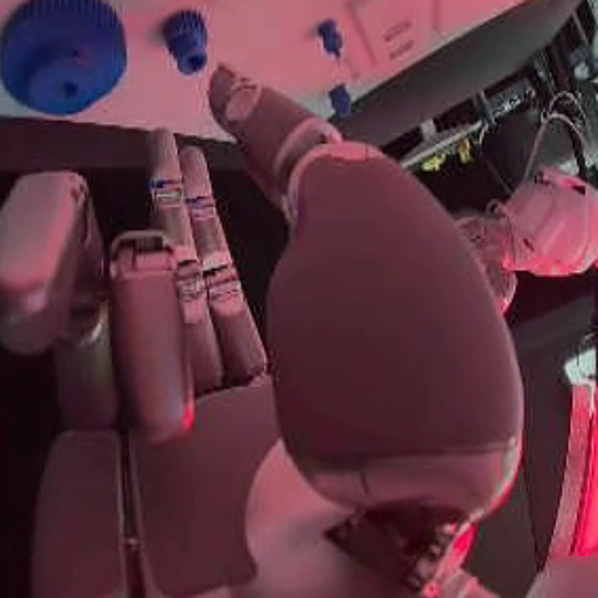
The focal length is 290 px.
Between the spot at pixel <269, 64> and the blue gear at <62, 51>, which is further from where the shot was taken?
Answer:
the spot at pixel <269, 64>
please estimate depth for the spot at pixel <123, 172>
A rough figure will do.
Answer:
24 cm
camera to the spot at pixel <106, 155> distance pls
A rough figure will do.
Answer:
20 cm
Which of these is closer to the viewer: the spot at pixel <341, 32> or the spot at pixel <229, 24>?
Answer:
the spot at pixel <229, 24>
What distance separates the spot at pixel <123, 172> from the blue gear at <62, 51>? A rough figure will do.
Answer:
19 cm
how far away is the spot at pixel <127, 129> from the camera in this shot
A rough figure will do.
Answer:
18 cm
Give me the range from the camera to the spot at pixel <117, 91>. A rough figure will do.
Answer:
13 cm
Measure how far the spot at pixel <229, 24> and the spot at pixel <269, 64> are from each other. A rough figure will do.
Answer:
6 cm
